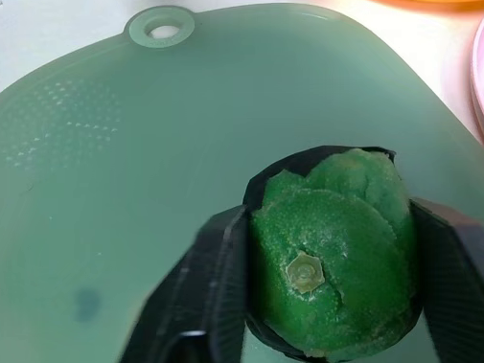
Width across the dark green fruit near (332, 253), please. 0.037 metres
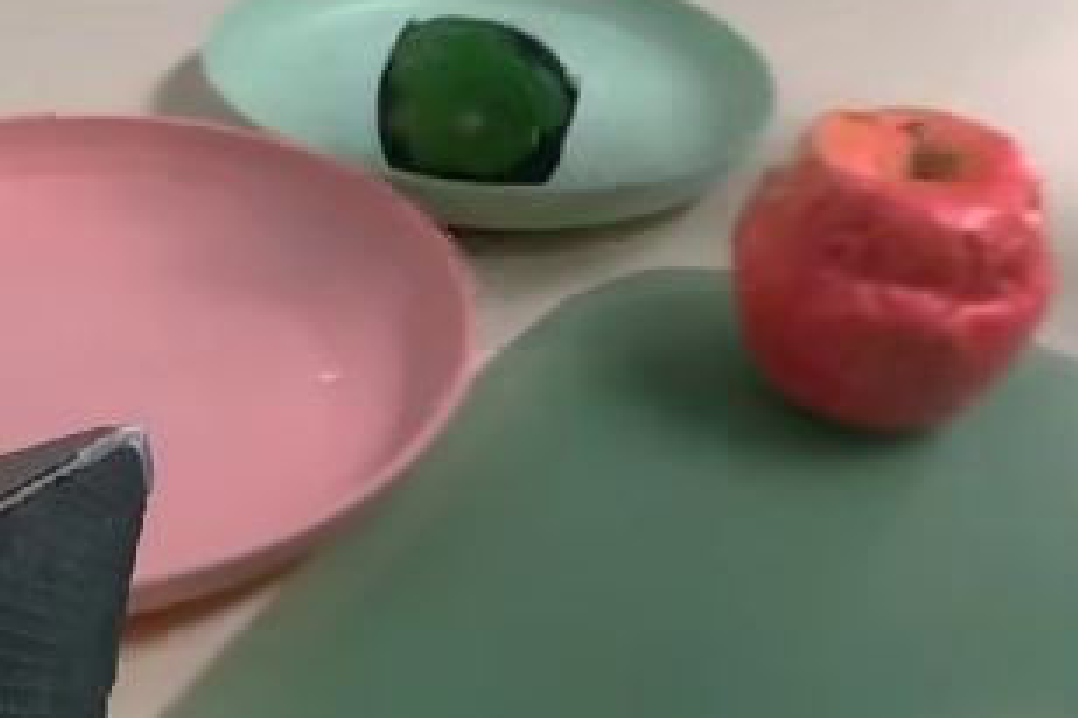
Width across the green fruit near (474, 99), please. 0.056 metres
